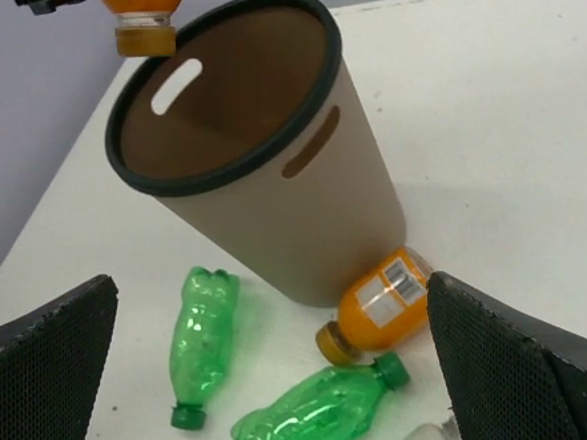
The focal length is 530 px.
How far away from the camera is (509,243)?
0.484 metres

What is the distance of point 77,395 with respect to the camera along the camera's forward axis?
0.117m

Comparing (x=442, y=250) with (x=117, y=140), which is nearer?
(x=117, y=140)

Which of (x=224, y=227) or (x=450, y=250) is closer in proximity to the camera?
(x=224, y=227)

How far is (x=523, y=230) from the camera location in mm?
484

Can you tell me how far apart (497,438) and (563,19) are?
2.024 ft

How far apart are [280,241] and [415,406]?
0.186m

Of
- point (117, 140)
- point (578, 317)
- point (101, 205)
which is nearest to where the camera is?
point (117, 140)

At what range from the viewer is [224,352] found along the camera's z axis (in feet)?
1.720

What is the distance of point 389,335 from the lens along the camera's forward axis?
0.441 metres

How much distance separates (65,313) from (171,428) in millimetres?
470

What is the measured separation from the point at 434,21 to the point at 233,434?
552 mm

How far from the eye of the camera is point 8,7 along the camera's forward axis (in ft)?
2.765

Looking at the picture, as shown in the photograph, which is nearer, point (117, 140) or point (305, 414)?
point (117, 140)

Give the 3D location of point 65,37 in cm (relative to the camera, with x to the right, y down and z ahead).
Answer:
(-41.8, -33.5, 93.7)

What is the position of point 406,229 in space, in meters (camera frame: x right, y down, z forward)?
(0.115, 0.009, 0.537)

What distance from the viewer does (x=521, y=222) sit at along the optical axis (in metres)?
0.489

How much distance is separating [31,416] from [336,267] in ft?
1.214

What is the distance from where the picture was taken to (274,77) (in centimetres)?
47.1

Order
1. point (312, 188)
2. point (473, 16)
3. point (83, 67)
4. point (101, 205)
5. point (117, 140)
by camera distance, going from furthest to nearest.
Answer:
point (83, 67) > point (101, 205) > point (473, 16) > point (117, 140) > point (312, 188)

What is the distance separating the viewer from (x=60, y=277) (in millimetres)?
737

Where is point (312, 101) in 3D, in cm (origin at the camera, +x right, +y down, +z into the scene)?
(1.1, -7.4, 32.5)
